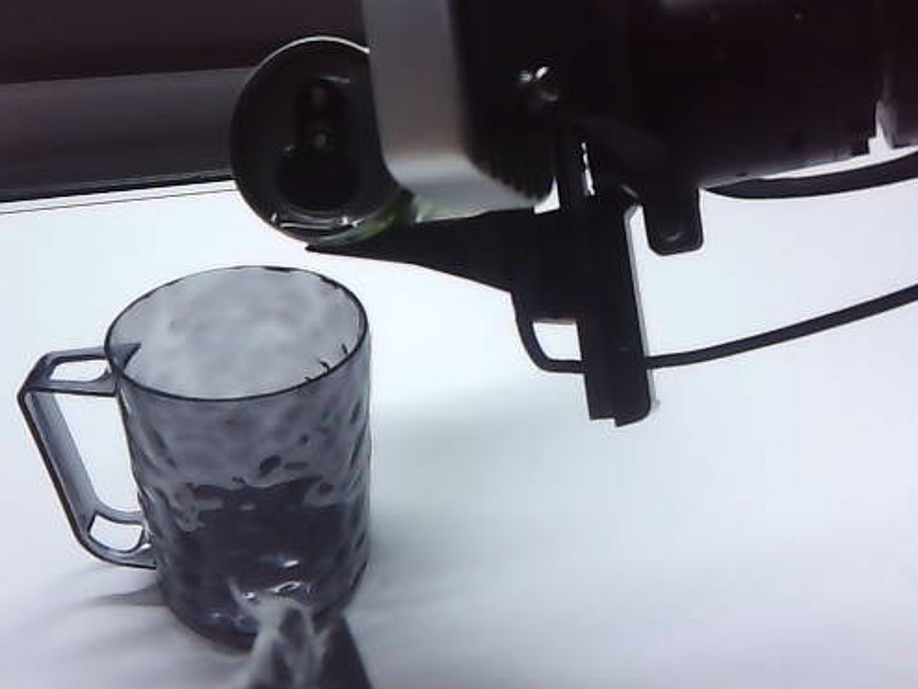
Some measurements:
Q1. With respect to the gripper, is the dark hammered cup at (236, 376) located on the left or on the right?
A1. Left.

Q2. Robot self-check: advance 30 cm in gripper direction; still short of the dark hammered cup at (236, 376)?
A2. Nope.

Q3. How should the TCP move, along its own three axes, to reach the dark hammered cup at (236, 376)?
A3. Left: 4.8 cm, then down: 8.5 cm, then forward: 18.3 cm.

